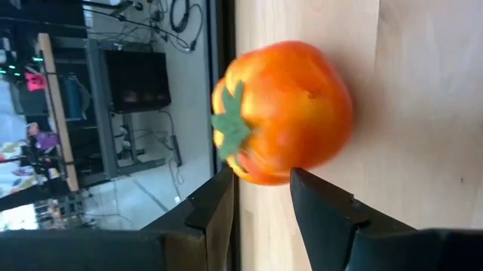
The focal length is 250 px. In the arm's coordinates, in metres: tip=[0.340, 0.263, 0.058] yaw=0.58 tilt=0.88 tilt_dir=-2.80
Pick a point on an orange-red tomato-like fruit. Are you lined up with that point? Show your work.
Orange-red tomato-like fruit: at (296, 110)
Where the gripper would land, going straight down: (279, 176)
Gap right in the picture: about 0.007 m
Gap up in the picture: about 0.031 m
Picture right, in the arm's axes = (cos(yaw), sin(yaw)) = (cos(0.58), sin(0.58)) = (0.836, 0.548)
Picture up, in the arm's axes = (-sin(yaw), cos(yaw)) = (-0.548, 0.836)
Move = gap right * picture right + gap up * picture up = 0.007 * (0.836, 0.548) + 0.031 * (-0.548, 0.836) = (-0.011, 0.030) m
Target = tip + move = (0.340, 0.263) + (-0.011, 0.030) = (0.329, 0.293) m
Distance to move = sqrt((-0.011)^2 + 0.030^2) = 0.032 m
Lined up (within 0.02 m)? 0.032 >= 0.02, so no
